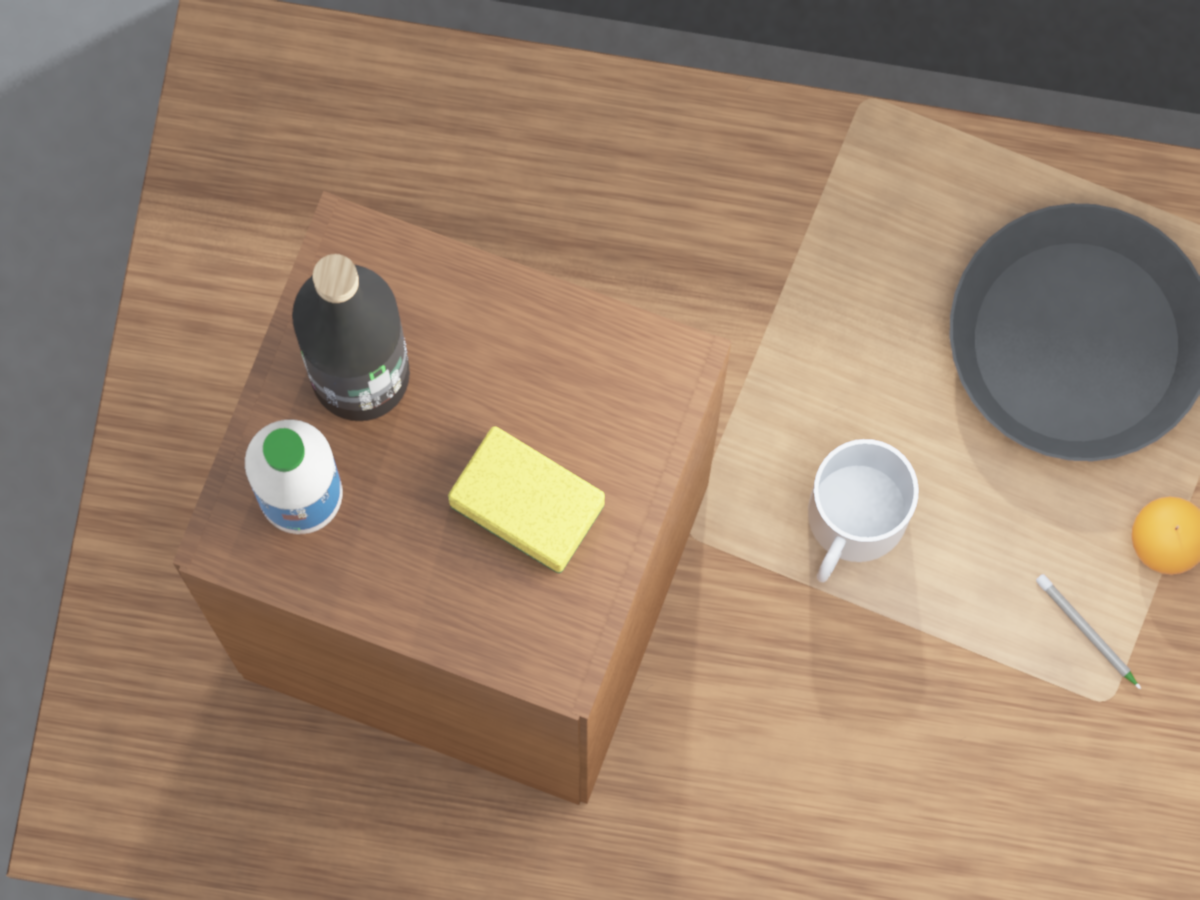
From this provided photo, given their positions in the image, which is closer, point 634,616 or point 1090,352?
point 634,616

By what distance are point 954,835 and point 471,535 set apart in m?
0.724

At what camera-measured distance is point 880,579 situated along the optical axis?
3.487 metres

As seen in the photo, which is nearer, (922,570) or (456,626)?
(456,626)

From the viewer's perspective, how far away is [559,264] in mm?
3546

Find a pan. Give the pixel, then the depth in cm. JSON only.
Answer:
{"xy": [1079, 332], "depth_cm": 352.9}

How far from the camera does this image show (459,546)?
291.4cm

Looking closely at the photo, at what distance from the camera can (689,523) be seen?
3405mm

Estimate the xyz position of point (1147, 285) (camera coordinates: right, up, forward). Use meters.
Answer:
(0.502, 0.151, 3.539)

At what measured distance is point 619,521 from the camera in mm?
2918

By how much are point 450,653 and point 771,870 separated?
0.638m

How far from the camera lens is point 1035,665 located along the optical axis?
347.1 centimetres

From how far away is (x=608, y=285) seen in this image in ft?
11.620

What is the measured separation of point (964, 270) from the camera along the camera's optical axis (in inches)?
137.74

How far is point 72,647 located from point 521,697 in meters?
0.714

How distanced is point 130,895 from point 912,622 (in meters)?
0.740

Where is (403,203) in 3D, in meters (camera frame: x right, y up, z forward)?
(-0.181, 0.227, 3.557)

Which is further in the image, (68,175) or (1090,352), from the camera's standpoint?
(68,175)
